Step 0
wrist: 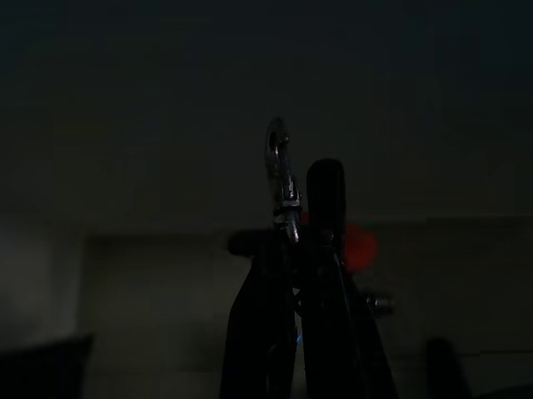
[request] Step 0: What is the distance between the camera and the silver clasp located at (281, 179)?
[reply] Approx. 0.117 metres
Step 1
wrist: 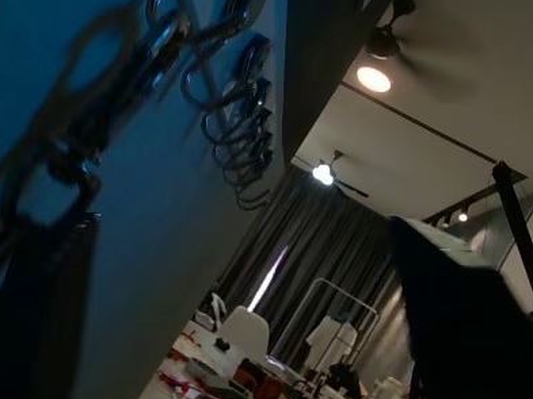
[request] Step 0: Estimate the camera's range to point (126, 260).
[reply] Approx. 0.839 metres
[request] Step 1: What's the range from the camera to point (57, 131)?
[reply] Approx. 0.086 metres
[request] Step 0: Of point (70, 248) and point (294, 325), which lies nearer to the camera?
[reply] Point (294, 325)
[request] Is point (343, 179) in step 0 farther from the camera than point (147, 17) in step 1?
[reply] Yes
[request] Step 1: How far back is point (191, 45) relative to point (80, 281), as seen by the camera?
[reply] Approx. 0.024 metres
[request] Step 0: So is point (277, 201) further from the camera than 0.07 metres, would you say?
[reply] Yes
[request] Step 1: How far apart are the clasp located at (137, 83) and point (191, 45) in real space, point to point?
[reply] Approx. 0.019 metres
